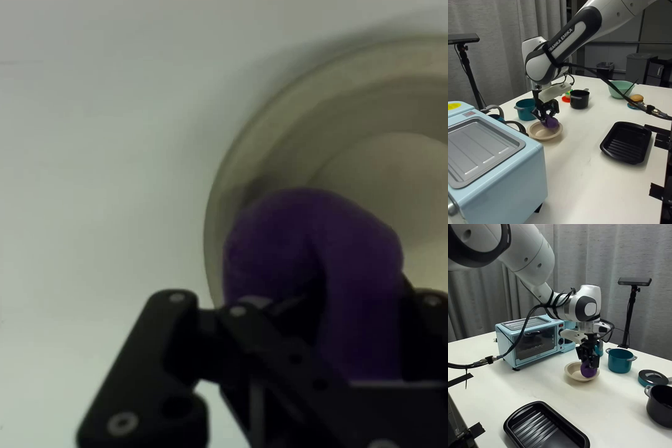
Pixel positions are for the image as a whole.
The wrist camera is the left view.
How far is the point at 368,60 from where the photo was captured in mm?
154

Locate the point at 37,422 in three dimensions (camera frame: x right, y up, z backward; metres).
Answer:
(-0.102, -0.110, -0.262)

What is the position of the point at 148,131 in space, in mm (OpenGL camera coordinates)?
(-33, 41, -208)

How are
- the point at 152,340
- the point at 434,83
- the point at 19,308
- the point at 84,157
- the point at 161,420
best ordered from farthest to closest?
the point at 19,308, the point at 84,157, the point at 434,83, the point at 152,340, the point at 161,420

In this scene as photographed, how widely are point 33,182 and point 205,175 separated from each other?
0.08m

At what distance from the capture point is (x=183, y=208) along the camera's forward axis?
0.706 ft

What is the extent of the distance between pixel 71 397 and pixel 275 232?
0.17m

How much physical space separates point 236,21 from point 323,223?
9.8 cm

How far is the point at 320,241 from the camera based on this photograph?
142mm

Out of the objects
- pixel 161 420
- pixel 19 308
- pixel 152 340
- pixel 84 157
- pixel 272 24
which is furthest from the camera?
pixel 19 308

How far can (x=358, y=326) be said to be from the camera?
0.10 meters

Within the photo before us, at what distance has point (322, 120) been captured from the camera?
0.569 feet

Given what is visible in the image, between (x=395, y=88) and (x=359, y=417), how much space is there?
12.5 cm

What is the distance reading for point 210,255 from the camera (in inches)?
7.21

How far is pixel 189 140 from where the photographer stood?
206mm

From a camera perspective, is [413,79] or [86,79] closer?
[413,79]

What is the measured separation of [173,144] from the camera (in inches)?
8.17

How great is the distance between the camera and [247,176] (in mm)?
172

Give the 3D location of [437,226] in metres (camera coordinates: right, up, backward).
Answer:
(0.095, -0.001, -0.195)

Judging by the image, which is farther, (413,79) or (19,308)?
(19,308)

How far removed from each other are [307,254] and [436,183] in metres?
0.08

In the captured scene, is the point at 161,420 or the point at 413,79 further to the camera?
the point at 413,79

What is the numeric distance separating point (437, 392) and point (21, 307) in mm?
213
